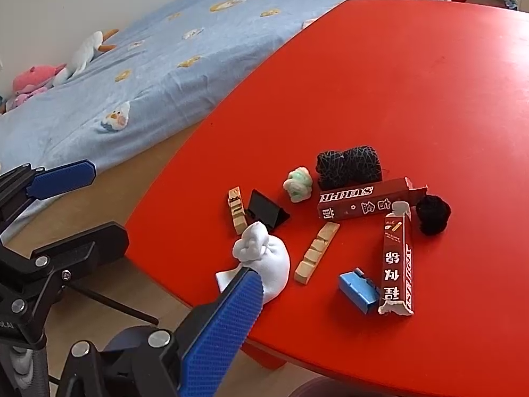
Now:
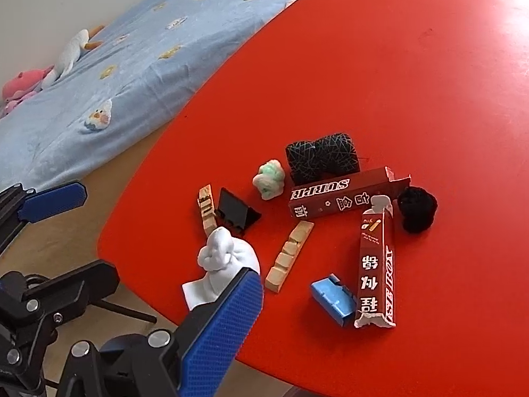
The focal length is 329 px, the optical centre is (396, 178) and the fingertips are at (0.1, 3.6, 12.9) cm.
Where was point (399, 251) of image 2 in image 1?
[417, 250]
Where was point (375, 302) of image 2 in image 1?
[397, 291]
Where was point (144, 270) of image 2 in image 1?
[171, 262]
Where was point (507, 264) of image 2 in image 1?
[511, 265]
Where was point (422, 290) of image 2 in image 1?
[437, 284]
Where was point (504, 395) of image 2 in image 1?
[510, 381]
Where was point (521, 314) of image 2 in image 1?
[523, 309]
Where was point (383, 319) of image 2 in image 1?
[403, 306]
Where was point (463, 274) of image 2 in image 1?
[472, 271]
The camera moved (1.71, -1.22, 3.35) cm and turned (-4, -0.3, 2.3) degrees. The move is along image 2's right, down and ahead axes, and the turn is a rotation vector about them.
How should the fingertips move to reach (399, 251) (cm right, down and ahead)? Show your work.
Match in image 1: (417, 250)
Lens distortion: small
Corrected for the turn = (417, 250) rotated by (4, 0.3, -2.3) degrees = (421, 225)
Parallax in y = 225 − 251 = -26 px
Pixels from centre = 225 − 178 = 47 px
Depth = (focal length × move down − pixels from centre × move ahead) ÷ parallax = (329 × (-1.22) − 47 × 3.35) ÷ (-26) = (-401.38 − 157.45) ÷ (-26) = -558.83 ÷ (-26) = 21.5 cm
Right of the camera = (x − centre x) × depth ÷ focal length = (399 − 396) × 21.5 ÷ 329 = 0.2 cm
Down from the camera = (y − centre y) × depth ÷ focal length = (251 − 178) × 21.5 ÷ 329 = 4.8 cm
Offset = (right, down, depth) − fingertips = (0.2, 4.8, 21.5) − (0.1, 3.6, 12.9) = (0.1, 1.2, 8.6) cm
Between the fingers? no
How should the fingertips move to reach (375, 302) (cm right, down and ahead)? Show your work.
Match in image 1: (397, 291)
Lens distortion: small
Corrected for the turn = (397, 291) rotated by (4, 0.3, -2.3) degrees = (403, 266)
Parallax in y = 266 − 302 = -36 px
Pixels from centre = 266 − 178 = 88 px
Depth = (focal length × move down − pixels from centre × move ahead) ÷ parallax = (329 × (-1.22) − 88 × 3.35) ÷ (-36) = (-401.38 − 294.8) ÷ (-36) = -696.18 ÷ (-36) = 19.3 cm
Right of the camera ≈ -1.3 cm
Down from the camera ≈ 7.7 cm
Offset = (right, down, depth) − fingertips = (-1.3, 7.7, 19.3) − (0.1, 3.6, 12.9) = (-1.4, 4.1, 6.4) cm
Between the fingers? no
